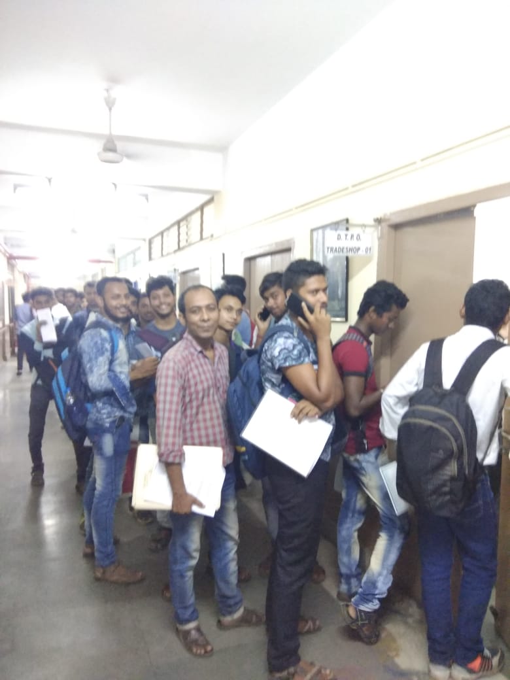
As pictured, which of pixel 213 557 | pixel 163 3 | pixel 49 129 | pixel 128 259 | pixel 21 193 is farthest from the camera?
pixel 128 259

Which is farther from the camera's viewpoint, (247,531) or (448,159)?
(247,531)

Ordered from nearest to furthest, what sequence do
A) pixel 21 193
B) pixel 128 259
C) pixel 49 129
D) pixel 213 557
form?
pixel 213 557
pixel 49 129
pixel 21 193
pixel 128 259

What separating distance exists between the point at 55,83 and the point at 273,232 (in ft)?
6.72

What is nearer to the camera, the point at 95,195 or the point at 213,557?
the point at 213,557

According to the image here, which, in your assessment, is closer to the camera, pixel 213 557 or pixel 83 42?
pixel 213 557

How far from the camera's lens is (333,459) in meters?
3.22

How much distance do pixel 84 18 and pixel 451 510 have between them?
327 centimetres

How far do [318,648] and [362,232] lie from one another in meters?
2.19

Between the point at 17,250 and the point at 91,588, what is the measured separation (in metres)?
14.3

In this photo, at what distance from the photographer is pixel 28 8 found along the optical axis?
2832mm

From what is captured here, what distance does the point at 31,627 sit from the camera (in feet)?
7.37

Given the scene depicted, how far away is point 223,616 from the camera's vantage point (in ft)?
7.34

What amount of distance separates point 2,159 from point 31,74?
1.23 metres

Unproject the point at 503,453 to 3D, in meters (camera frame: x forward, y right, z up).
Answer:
(2.10, 1.06, -0.49)

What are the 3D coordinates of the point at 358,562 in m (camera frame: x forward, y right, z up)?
(2.54, 0.54, -1.15)

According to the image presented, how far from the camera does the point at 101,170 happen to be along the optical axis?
505 centimetres

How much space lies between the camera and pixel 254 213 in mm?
4676

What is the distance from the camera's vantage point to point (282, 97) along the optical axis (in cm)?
401

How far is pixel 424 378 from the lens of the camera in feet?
5.97

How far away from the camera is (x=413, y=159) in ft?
8.40

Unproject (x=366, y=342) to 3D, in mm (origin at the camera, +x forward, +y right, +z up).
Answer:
(2238, 508, -13)

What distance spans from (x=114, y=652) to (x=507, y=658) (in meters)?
1.66
